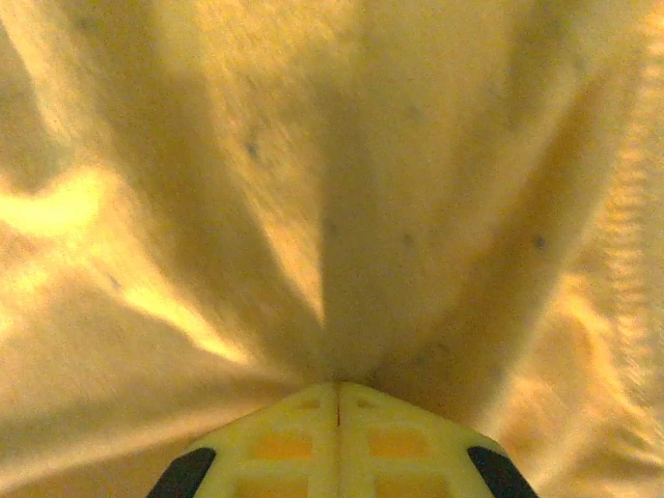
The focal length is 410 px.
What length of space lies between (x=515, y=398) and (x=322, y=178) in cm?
6.9

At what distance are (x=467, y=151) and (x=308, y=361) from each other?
0.189 feet

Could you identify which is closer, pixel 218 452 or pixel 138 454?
pixel 218 452

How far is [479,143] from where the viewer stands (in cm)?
8.2

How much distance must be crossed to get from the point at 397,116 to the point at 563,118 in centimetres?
3.4

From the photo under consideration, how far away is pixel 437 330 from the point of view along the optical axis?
93 millimetres

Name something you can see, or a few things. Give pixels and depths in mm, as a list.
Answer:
- cloth (342, 187): 84 mm

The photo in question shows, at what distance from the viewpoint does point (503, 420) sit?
0.098m

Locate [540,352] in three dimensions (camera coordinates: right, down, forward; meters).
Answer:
(0.048, 0.023, 0.094)

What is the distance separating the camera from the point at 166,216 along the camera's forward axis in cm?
8.4

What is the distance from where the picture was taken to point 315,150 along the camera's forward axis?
8.3 centimetres

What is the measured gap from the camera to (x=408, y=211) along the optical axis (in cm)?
8.6

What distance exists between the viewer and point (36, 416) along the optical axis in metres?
0.099

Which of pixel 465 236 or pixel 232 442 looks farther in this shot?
pixel 465 236

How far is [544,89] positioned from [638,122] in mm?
21

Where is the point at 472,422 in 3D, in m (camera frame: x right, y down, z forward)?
(0.034, 0.041, 0.097)

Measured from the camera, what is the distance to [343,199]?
85 millimetres

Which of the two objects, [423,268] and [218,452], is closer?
[218,452]
